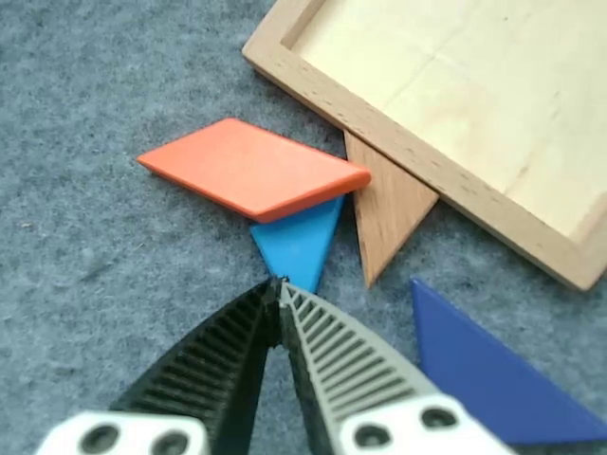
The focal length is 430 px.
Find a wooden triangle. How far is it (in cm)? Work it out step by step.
Position in the image: (396, 201)
Endpoints: (356, 209), (437, 198)
Size in pixels = sqrt((437 - 356)^2 + (209 - 198)^2) = 82 px
Physical size: about 2.2 cm
Depth = focal length * physical size / size in pixels = 430 * 2.2 / 82 = 11.5 cm
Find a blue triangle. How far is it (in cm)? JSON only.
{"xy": [503, 391], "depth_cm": 11.2}
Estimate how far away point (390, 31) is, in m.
0.130
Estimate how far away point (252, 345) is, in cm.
10.0
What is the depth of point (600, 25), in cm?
12.1
